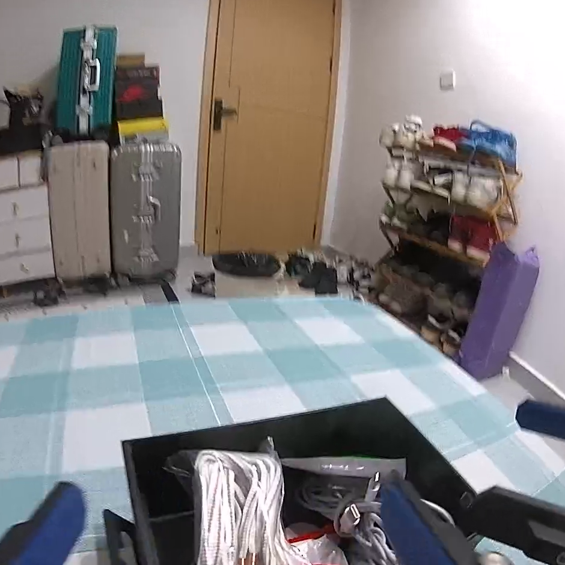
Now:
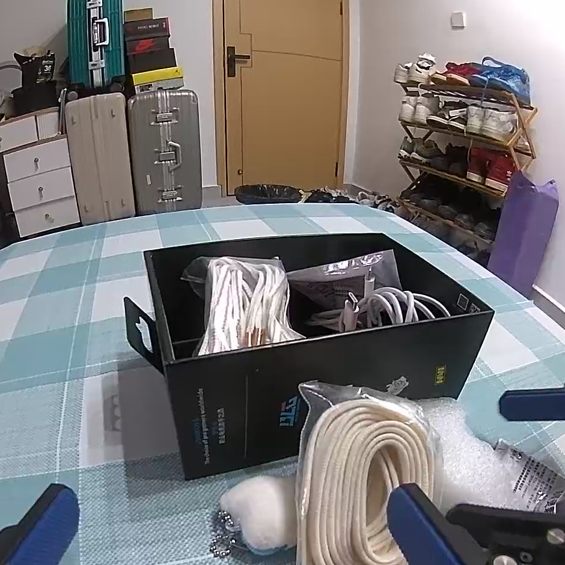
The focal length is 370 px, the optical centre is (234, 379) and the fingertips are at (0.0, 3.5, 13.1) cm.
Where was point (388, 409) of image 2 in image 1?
out of view
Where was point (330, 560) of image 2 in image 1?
out of view
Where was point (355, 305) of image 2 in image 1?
[355, 517]
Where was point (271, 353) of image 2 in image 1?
out of view
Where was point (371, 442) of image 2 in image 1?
out of view
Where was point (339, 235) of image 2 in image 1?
[339, 401]
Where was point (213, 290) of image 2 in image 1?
[203, 504]
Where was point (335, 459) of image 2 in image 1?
out of view
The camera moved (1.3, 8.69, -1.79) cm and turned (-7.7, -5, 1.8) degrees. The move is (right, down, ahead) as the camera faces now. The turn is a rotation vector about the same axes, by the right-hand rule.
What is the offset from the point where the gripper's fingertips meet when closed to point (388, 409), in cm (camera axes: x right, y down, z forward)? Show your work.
Same point in image 1: out of view, so can't triangulate
Estimated depth ≈ 13.4 cm
Right of the camera ≈ 5.9 cm
Down from the camera ≈ 1.2 cm
Offset = (right, down, depth) - fingertips = (5.9, 1.2, 13.4) - (0.0, 3.5, 13.1) = (5.9, -2.3, 0.3) cm
Between the fingers? no
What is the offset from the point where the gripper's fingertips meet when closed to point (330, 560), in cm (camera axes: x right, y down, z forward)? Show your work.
Same point in image 1: out of view, so can't triangulate
Estimated depth ≈ 12.2 cm
Right of the camera ≈ 3.5 cm
Down from the camera ≈ 6.7 cm
Offset = (right, down, depth) - fingertips = (3.5, 6.7, 12.2) - (0.0, 3.5, 13.1) = (3.5, 3.2, -0.9) cm
Between the fingers? no
